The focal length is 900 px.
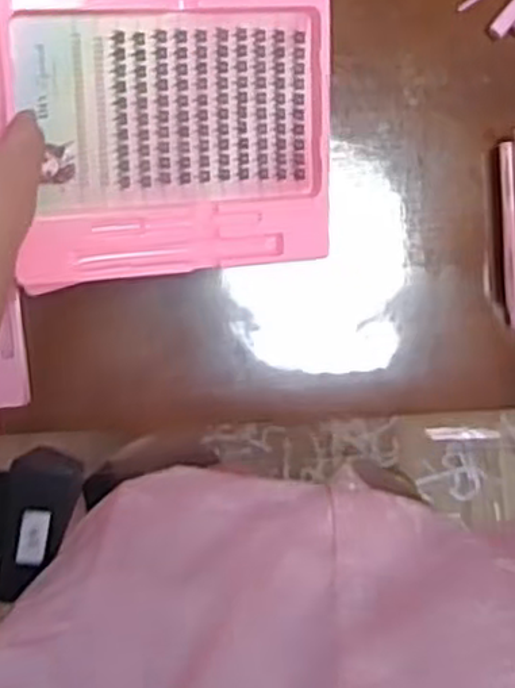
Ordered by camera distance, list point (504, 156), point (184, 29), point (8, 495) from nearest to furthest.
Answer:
point (8, 495) → point (184, 29) → point (504, 156)

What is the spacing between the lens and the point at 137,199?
0.518m

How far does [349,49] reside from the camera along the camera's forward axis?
0.694 meters

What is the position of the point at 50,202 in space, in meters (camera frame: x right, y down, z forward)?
(-0.118, -0.081, 0.501)

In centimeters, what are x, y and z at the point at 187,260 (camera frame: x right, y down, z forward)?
(-4.2, -5.0, 53.3)

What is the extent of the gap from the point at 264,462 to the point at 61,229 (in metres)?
1.075

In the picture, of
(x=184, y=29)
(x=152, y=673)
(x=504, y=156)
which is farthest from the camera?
(x=504, y=156)

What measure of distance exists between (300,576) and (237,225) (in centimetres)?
22.4

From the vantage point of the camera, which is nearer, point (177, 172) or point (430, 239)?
point (177, 172)

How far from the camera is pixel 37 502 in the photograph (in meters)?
0.421

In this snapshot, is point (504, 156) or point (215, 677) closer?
point (215, 677)

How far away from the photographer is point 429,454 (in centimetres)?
155.8

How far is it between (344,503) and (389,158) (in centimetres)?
35.2

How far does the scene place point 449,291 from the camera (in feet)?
2.405

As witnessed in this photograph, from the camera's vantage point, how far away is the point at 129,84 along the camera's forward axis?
50.0 cm

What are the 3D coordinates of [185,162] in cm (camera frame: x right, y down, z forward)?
(-4.2, -10.7, 52.5)

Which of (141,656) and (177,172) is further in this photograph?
(177,172)

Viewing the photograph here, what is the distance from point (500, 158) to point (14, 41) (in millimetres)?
389

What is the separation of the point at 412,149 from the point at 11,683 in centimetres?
52.8

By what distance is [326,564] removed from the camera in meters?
0.400

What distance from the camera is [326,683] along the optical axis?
32.2 centimetres

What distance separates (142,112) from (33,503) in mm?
228

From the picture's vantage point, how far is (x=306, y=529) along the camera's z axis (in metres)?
0.426
